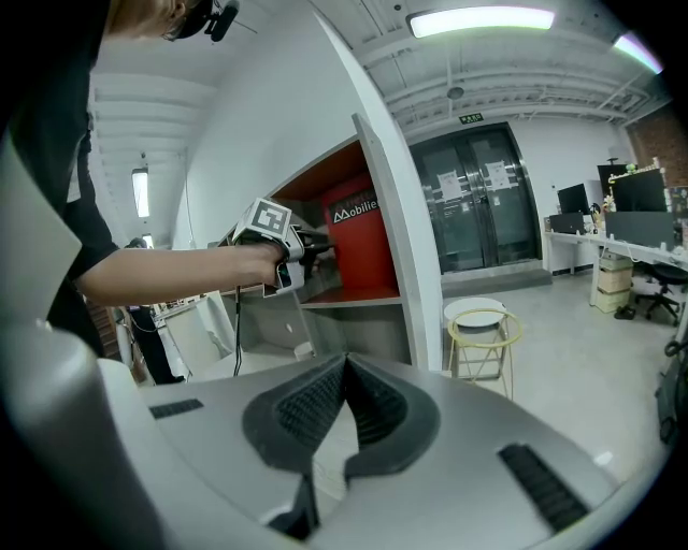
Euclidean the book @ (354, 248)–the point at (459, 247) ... 292.7 cm
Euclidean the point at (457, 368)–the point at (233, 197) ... 179.5 cm
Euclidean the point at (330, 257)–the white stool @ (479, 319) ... 122.1 cm
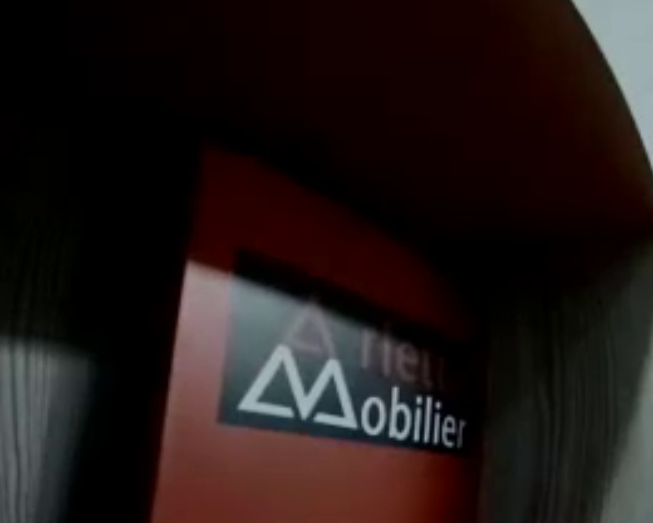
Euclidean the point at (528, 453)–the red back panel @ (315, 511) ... 12.3 cm
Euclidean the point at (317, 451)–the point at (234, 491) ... 3.4 cm
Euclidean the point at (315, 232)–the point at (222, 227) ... 3.4 cm
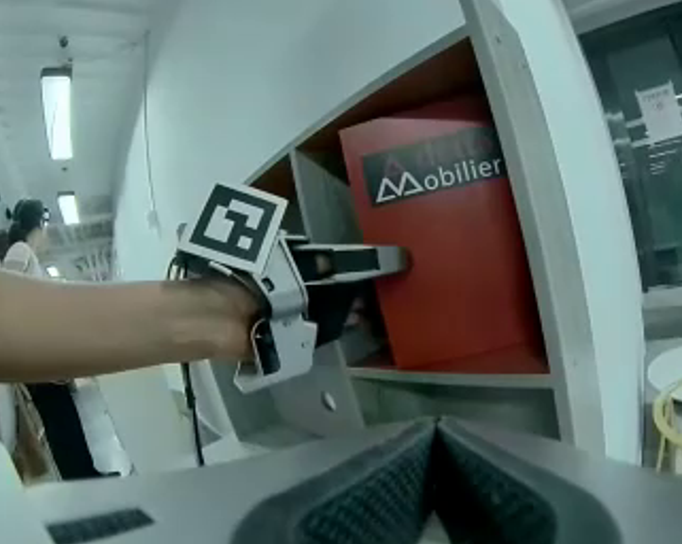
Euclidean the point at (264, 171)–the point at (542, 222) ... 38.2 cm
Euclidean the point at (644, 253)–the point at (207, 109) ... 318.0 cm
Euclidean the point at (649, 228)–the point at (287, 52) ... 296.5 cm
